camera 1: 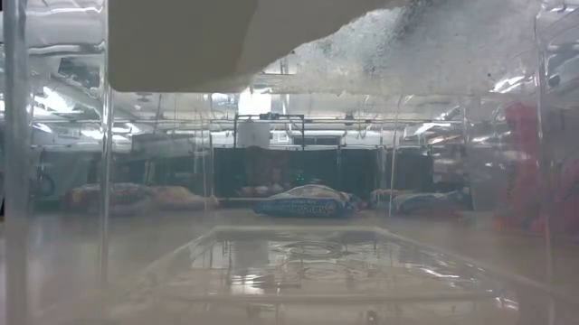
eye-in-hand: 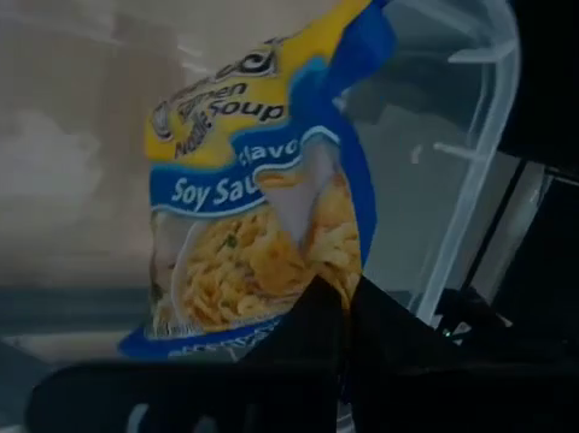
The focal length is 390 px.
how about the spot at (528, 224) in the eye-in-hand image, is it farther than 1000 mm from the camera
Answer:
Yes.
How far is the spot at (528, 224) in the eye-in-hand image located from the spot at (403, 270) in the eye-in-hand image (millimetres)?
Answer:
2166 mm.
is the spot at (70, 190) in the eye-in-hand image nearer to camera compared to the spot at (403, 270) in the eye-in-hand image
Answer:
Yes.
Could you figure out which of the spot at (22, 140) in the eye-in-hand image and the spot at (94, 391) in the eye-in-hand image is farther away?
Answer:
The spot at (22, 140) in the eye-in-hand image.
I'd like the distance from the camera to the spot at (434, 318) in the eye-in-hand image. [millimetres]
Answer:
427 mm.
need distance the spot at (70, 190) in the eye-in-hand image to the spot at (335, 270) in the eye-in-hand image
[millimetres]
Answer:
192 mm.
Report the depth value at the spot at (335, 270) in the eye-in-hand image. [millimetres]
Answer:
91 mm.
